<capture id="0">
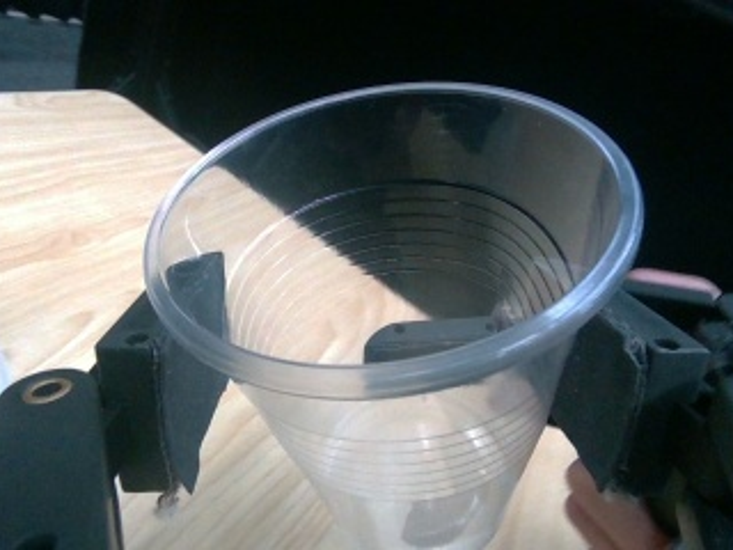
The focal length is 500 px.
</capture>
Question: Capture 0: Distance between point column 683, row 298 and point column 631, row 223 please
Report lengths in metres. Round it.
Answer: 0.11 m

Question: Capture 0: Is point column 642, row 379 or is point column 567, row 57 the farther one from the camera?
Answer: Point column 567, row 57

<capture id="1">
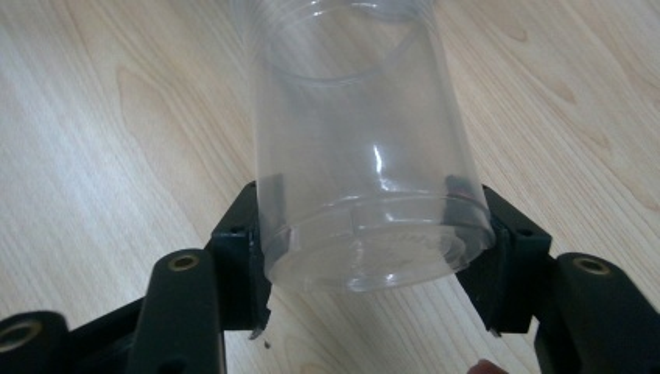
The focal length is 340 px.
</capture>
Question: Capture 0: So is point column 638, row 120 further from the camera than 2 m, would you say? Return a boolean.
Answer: False

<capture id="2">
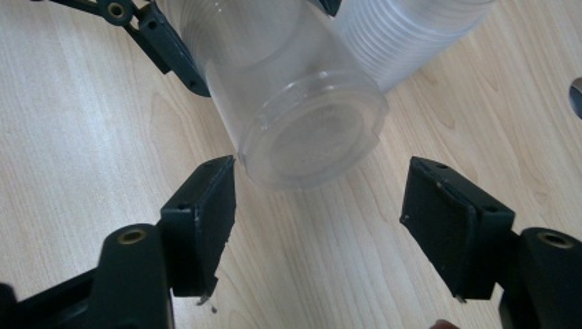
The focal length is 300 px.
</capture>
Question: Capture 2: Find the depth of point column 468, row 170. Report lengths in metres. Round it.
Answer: 0.26 m

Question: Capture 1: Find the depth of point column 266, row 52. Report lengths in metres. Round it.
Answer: 0.08 m

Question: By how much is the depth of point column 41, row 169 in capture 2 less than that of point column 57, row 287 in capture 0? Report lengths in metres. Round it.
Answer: 0.09 m

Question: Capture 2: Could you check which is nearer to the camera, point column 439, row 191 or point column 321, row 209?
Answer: Point column 439, row 191

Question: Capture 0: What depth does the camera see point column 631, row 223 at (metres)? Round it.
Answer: 0.07 m

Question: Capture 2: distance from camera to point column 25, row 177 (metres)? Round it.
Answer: 0.18 m

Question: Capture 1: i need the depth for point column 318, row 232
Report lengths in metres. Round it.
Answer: 0.07 m

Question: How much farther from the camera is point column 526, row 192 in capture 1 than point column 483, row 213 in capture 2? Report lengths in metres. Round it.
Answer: 0.13 m

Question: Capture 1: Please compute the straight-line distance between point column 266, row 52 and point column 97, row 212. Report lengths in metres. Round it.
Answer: 0.13 m

